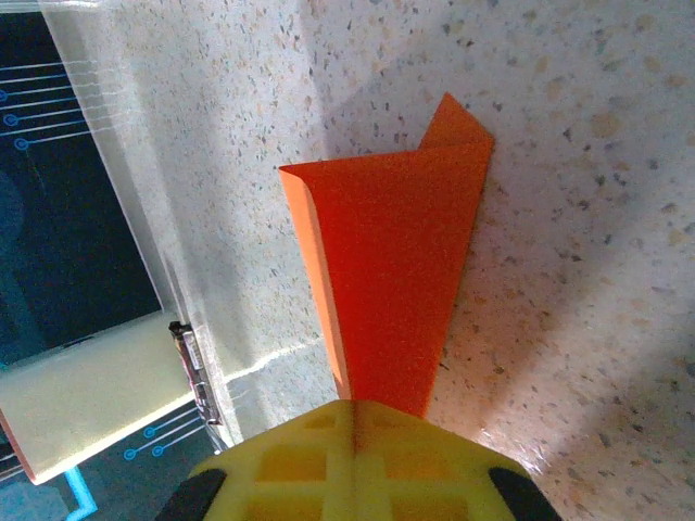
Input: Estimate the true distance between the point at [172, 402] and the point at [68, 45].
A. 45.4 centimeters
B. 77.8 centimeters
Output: A.
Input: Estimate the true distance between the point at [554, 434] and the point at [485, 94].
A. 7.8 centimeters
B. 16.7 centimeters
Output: A.
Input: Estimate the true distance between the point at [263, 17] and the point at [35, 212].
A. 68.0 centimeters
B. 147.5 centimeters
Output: A.
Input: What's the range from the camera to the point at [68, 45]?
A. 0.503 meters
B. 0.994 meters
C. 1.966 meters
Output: A.
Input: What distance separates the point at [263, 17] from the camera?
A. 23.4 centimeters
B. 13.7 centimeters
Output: B.
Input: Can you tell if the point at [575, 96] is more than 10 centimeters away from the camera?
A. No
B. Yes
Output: A.
